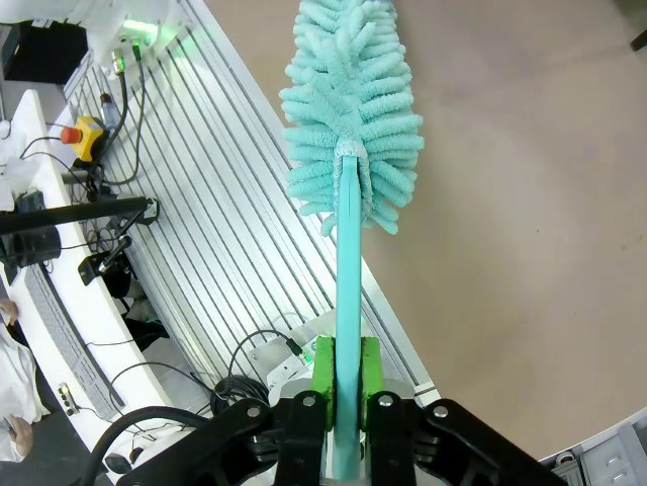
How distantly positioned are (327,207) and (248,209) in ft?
1.441

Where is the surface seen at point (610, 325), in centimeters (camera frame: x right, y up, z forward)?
(32.0, -8.2, 30.9)

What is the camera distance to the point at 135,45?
56.2cm

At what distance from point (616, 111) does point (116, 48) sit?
2.613 feet

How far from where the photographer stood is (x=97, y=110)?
68.6cm

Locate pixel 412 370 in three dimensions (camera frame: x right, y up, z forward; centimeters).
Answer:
(14.2, -18.3, 53.4)

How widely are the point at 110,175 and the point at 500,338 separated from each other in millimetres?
792

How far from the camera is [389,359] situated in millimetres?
546

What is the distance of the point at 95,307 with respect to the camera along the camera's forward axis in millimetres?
651

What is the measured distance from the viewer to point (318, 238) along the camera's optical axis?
559 millimetres

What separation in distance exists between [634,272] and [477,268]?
18.8cm

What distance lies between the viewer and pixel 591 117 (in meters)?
0.279

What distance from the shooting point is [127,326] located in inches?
26.78

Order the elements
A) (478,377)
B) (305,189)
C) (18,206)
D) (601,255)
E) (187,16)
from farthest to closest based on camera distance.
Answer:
1. (18,206)
2. (187,16)
3. (478,377)
4. (601,255)
5. (305,189)

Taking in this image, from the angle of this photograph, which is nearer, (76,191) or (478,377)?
(478,377)

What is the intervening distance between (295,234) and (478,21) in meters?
0.399

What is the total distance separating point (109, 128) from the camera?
0.671 meters

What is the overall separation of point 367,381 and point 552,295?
0.313 metres

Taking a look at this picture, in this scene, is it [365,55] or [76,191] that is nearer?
[365,55]

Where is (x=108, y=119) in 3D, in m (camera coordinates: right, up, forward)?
(-0.465, 0.288, 0.669)

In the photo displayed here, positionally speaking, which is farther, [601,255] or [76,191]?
[76,191]

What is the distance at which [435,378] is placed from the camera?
0.394 metres

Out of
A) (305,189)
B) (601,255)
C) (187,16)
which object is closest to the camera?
(305,189)
